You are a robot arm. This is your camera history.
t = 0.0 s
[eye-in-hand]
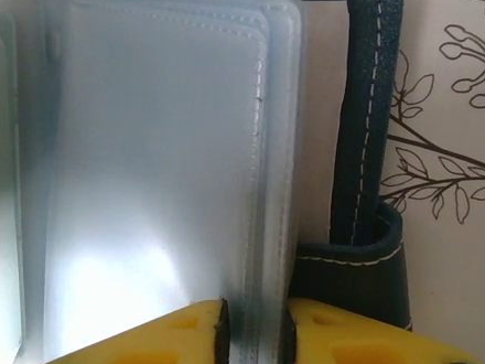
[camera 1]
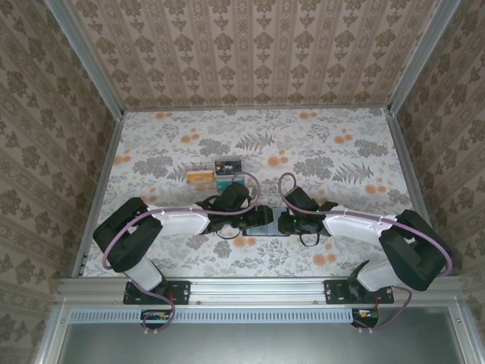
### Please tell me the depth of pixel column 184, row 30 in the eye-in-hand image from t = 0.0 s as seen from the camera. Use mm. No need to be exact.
Roughly 84 millimeters.

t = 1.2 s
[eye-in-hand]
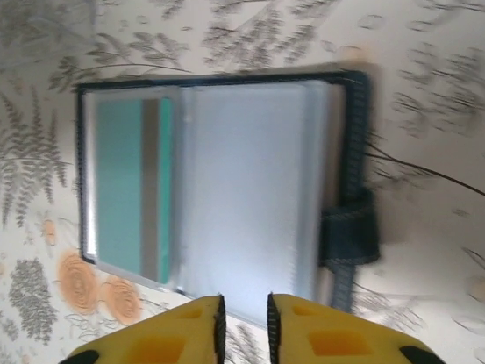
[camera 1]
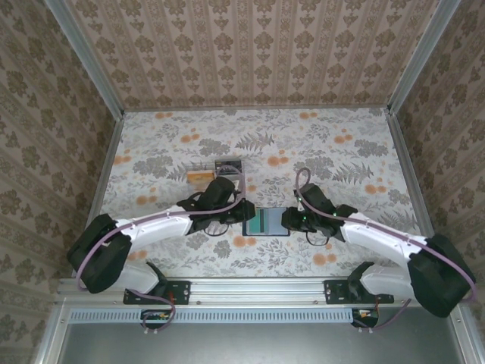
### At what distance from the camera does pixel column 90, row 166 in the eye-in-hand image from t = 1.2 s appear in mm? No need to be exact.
Roughly 197 millimeters.

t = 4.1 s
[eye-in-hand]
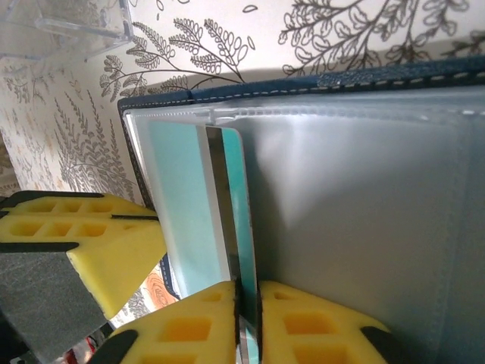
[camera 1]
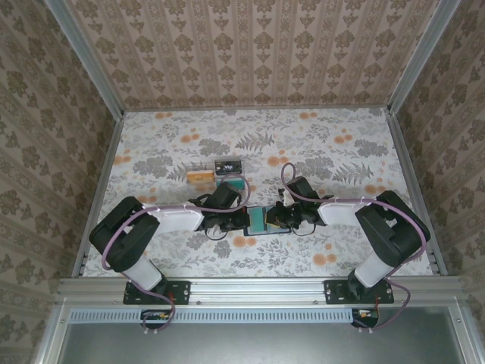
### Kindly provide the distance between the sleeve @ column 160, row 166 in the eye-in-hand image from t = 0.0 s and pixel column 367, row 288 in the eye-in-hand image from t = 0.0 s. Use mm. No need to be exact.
Roughly 48 millimeters.

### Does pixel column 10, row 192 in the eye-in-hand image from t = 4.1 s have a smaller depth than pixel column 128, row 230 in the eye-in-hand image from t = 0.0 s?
No.

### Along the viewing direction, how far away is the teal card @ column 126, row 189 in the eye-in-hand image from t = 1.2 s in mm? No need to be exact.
Roughly 174 millimeters.

